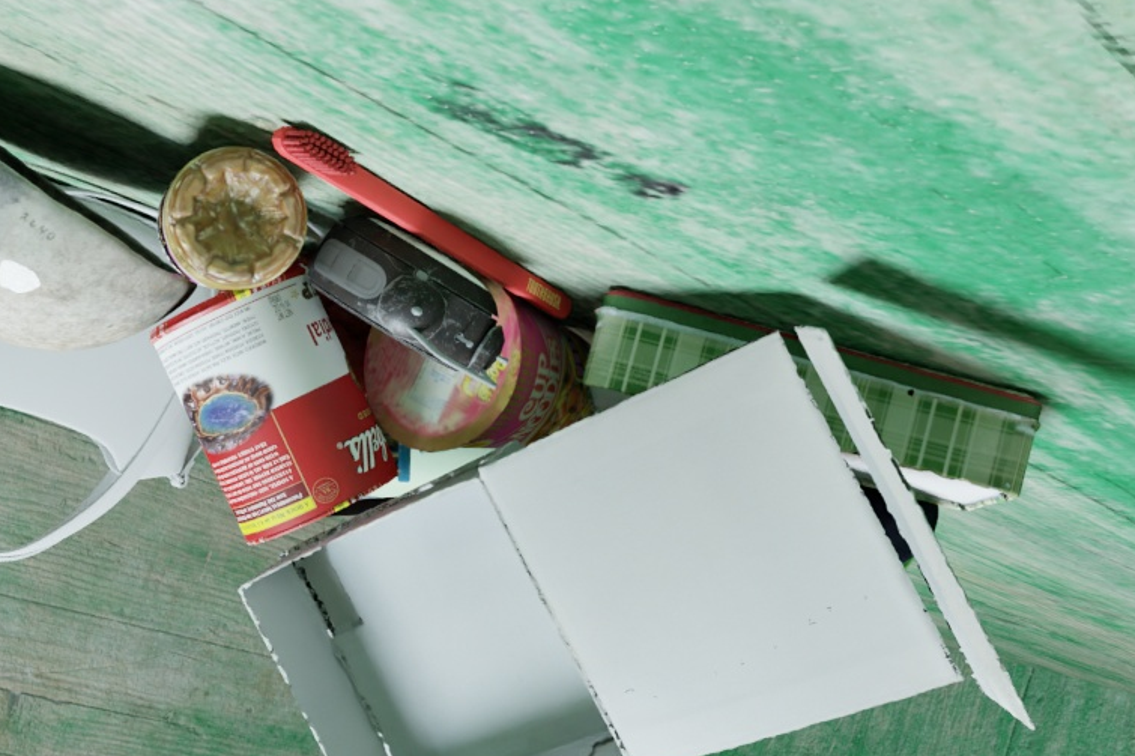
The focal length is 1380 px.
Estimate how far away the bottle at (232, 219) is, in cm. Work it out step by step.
Edges: (159, 219), (307, 219)
True size ≈ 6.9 cm
Size in the image = 307 - 159 = 148 px
Distance from the camera = focal length × true size / size in the image = 1380 × 6.9 / 148 = 64.3 cm
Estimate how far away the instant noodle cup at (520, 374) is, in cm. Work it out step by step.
Edges: (363, 365), (583, 365)
True size ≈ 11.7 cm
Size in the image = 583 - 363 = 220 px
Distance from the camera = focal length × true size / size in the image = 1380 × 11.7 / 220 = 73.4 cm
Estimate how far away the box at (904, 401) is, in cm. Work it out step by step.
Edges: (592, 346), (1029, 459)
True size ≈ 22.0 cm
Size in the image = √((1029 - 592)² + (459 - 346)²) = 451 px
Distance from the camera = focal length × true size / size in the image = 1380 × 22.0 / 451 = 67.3 cm
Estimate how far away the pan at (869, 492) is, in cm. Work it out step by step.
Edges: (344, 507), (913, 556)
True size ≈ 31.4 cm
Size in the image = √((913 - 344)² + (556 - 507)²) = 571 px
Distance from the camera = focal length × true size / size in the image = 1380 × 31.4 / 571 = 75.9 cm
